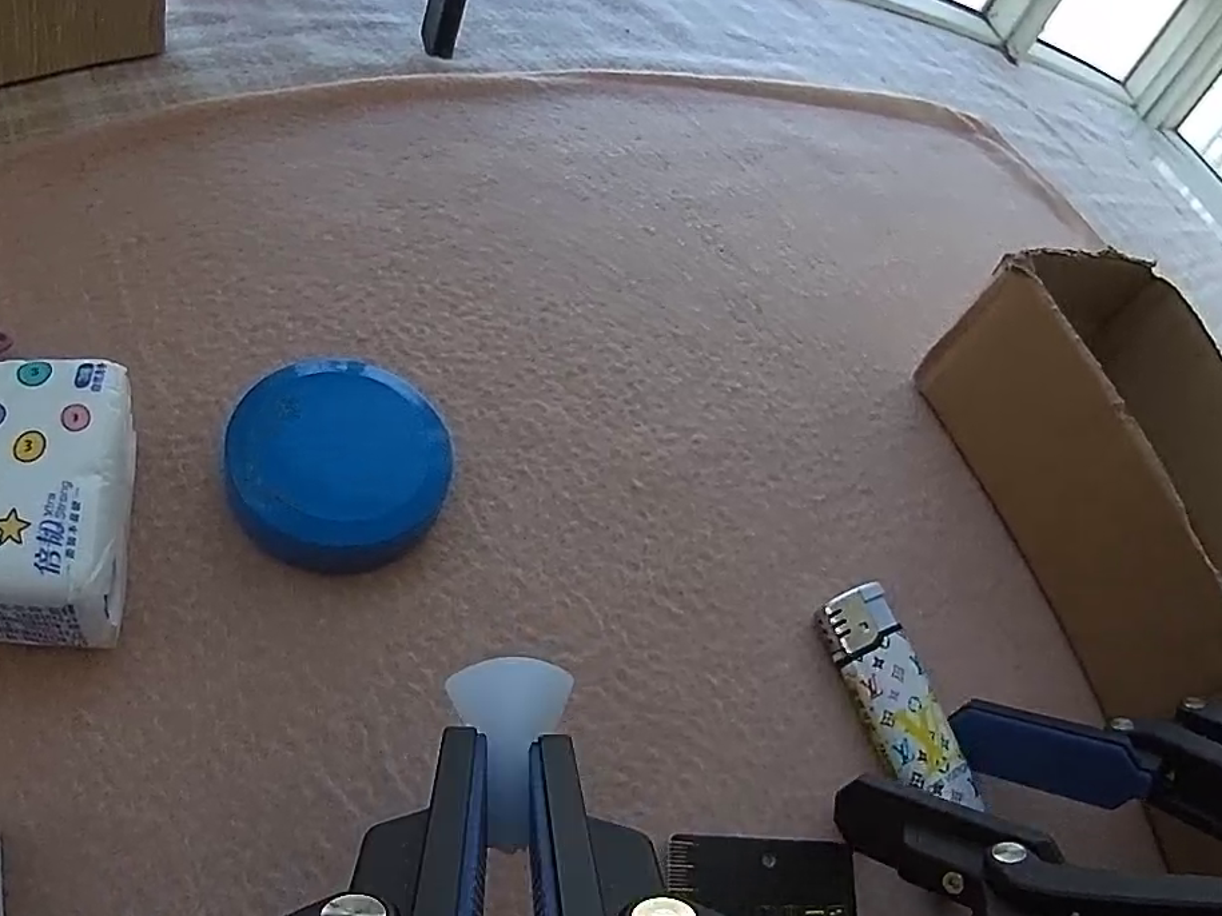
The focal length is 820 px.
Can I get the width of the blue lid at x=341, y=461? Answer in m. 0.049 metres.
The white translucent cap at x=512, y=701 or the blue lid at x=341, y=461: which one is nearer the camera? The white translucent cap.
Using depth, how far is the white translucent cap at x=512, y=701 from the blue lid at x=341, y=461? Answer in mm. 70 millimetres.
